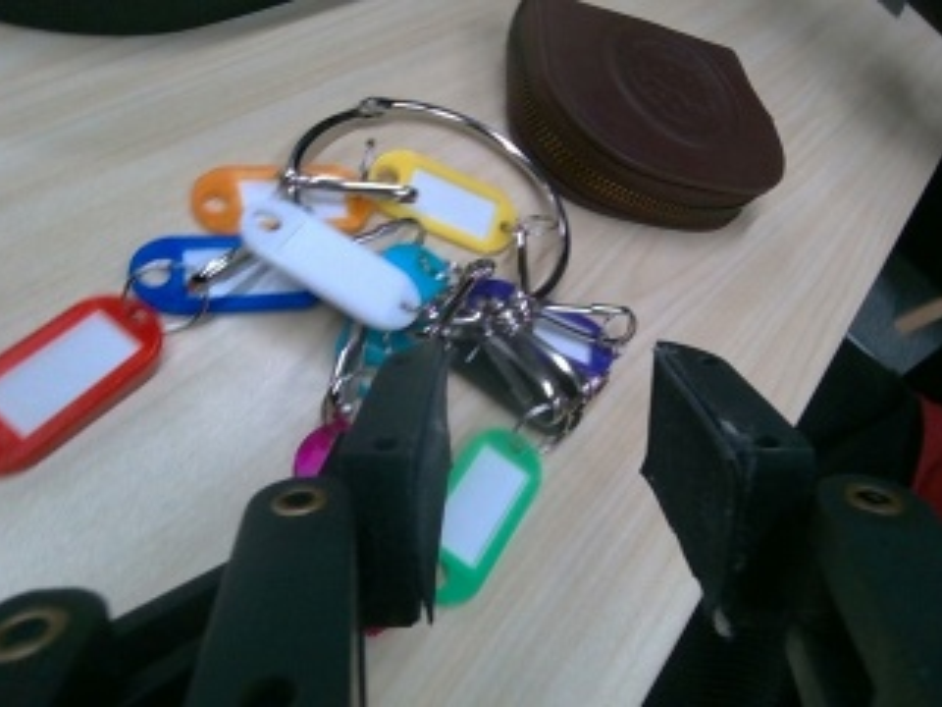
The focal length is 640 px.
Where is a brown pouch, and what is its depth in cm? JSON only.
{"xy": [637, 116], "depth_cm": 21.7}
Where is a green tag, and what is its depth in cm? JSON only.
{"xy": [496, 478], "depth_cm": 16.7}
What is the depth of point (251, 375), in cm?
15.6
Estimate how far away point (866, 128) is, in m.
0.338
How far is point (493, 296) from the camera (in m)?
0.184
